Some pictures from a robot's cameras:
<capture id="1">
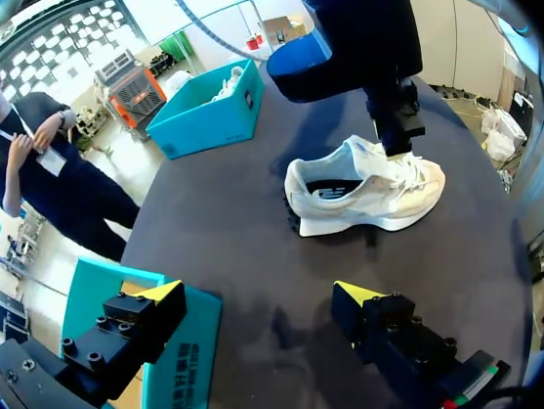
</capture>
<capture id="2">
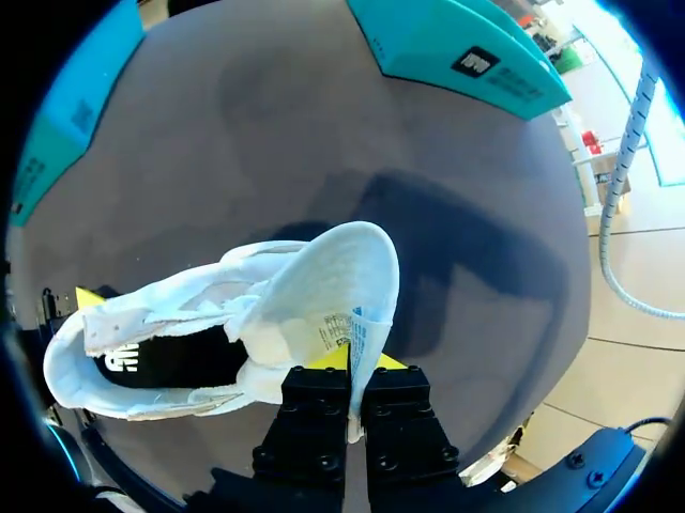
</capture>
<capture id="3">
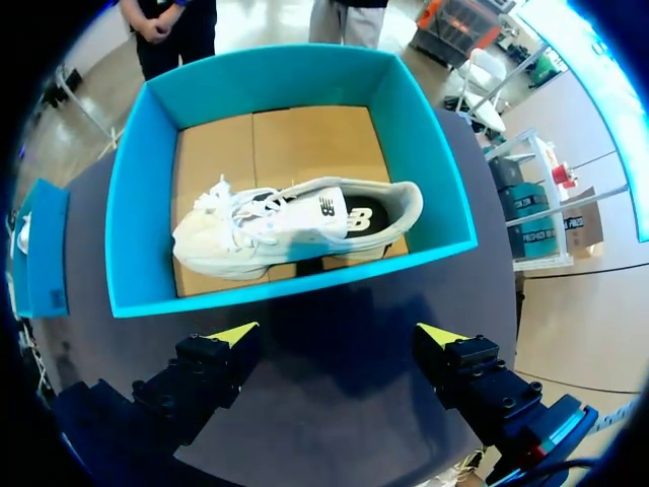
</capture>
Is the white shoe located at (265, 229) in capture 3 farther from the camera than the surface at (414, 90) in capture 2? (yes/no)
no
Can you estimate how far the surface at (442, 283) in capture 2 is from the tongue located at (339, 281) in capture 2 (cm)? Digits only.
14.2
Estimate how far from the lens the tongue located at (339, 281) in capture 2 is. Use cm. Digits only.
11.4
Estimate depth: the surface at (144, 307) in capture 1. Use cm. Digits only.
6.3
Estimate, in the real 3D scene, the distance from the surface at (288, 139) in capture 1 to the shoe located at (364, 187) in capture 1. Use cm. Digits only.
29.8
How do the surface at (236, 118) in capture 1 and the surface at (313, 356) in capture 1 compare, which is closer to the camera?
surface at (313, 356) in capture 1
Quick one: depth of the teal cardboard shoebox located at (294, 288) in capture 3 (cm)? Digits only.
14.7
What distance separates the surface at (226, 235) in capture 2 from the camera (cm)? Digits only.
16.1
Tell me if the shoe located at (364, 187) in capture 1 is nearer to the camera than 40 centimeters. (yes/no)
yes
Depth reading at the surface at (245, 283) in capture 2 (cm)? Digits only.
14.5
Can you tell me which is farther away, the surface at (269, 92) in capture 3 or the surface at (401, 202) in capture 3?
surface at (269, 92) in capture 3
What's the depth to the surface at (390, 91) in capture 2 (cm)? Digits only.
20.8
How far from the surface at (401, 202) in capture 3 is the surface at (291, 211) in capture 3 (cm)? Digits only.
11.6
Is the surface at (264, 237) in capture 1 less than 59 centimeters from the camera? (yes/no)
yes
